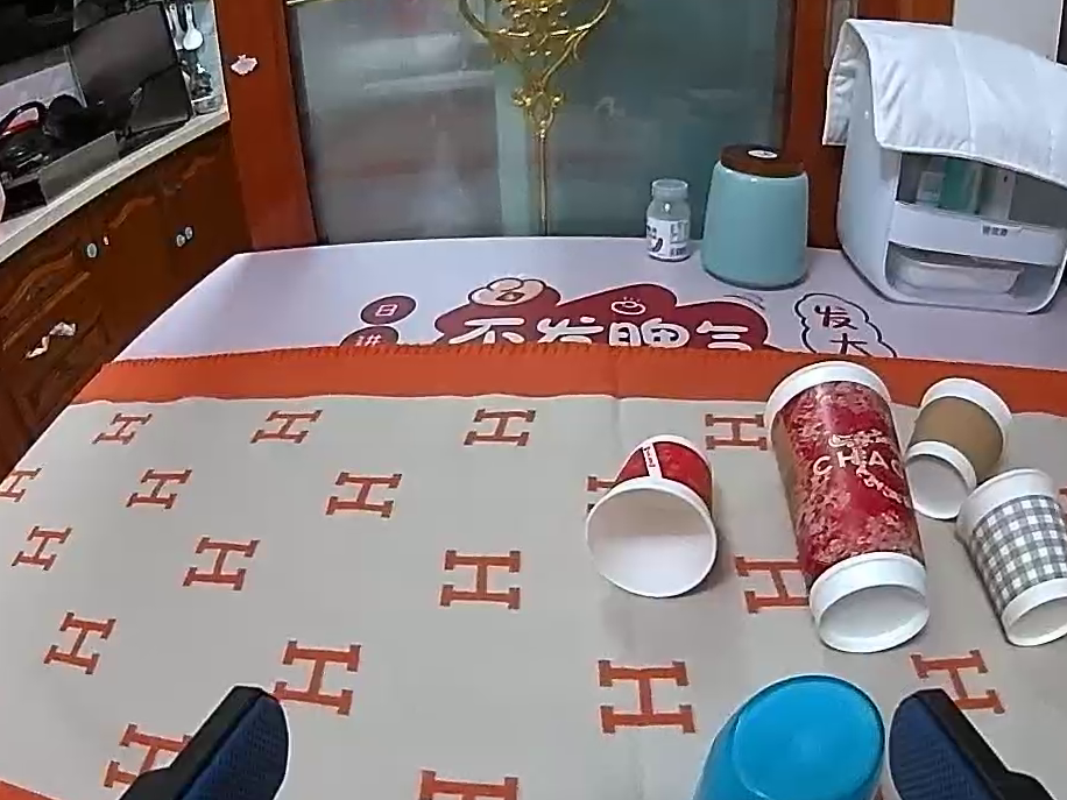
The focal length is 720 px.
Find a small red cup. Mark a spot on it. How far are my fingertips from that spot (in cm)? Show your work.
Where the fingertips would meet: pixel (578, 679), depth ≈ 13.1 cm
Small red cup: pixel (651, 536), depth ≈ 36.6 cm
Forward = object depth − fingertip depth = 36.6 − 13.1 = 23.5 cm
Right of the fingertips ≈ 3.7 cm
Down from the fingertips ≈ -1.2 cm
Total distance = √(forward² + right² + down²) = √(23.5² + 3.7² + (-1.2)²) = 23.8 cm
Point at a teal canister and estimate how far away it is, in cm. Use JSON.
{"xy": [755, 241], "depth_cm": 64.9}
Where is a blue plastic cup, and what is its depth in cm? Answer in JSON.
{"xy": [793, 767], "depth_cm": 20.4}
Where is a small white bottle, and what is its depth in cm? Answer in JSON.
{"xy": [671, 220], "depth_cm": 70.2}
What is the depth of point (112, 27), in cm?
148.7
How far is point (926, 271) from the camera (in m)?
0.64
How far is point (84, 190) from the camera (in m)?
1.23
